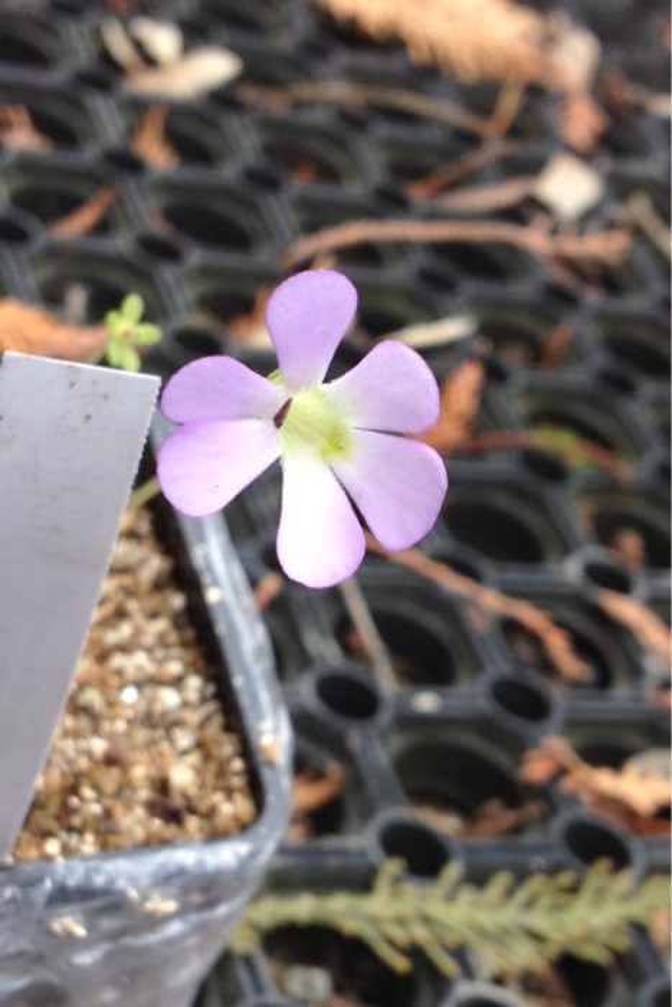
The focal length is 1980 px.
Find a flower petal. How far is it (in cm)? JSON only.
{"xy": [317, 525], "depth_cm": 16.9}
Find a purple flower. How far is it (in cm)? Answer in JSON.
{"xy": [311, 436], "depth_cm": 17.3}
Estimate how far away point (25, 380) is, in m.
0.168
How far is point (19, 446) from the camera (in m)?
0.170
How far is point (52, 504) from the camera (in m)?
0.173
